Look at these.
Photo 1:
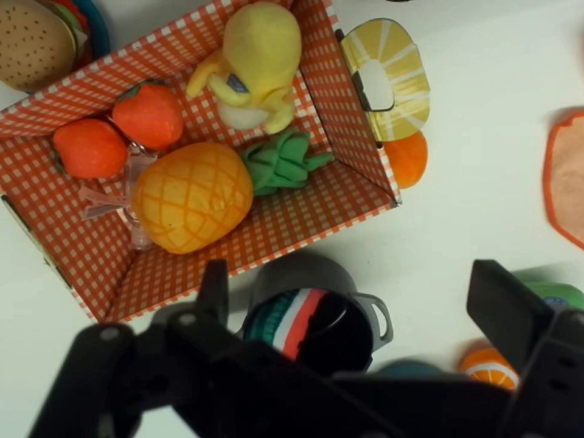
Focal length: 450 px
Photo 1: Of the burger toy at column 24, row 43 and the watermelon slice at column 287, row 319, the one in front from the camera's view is the burger toy.
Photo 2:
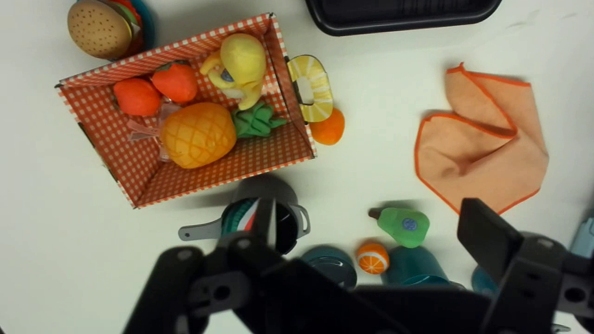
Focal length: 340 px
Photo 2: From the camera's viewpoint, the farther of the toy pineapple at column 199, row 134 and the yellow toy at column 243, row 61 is the toy pineapple.
